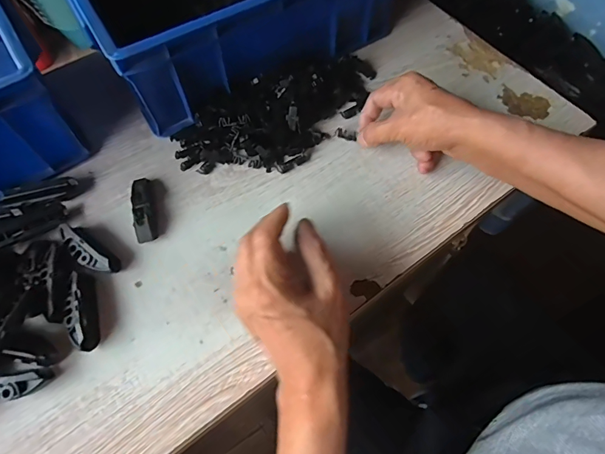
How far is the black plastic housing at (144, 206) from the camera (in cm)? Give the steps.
Edge pixels: (140, 178), (148, 242)
True size ≈ 6.5 cm
Size in pixels = √((148 − 140)² + (242 − 178)²) = 64 px
Focal length ≈ 410 px
Distance = focal length × true size ÷ size in pixels = 410 × 6.5 ÷ 64 = 41.6 cm
